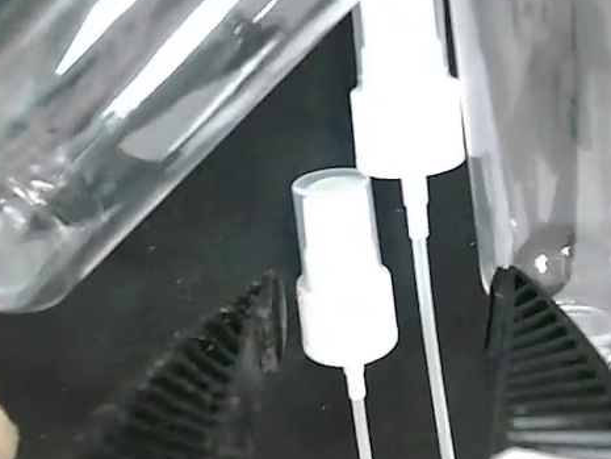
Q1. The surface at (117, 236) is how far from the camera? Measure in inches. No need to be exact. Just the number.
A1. 5

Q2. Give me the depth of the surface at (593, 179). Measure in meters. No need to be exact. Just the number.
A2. 0.15

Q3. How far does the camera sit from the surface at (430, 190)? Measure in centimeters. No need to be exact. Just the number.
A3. 15

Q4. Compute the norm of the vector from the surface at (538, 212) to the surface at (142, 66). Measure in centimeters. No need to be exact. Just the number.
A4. 10

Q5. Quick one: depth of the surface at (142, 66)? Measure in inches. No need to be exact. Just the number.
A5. 5

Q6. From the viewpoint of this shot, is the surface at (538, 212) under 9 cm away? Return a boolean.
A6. False

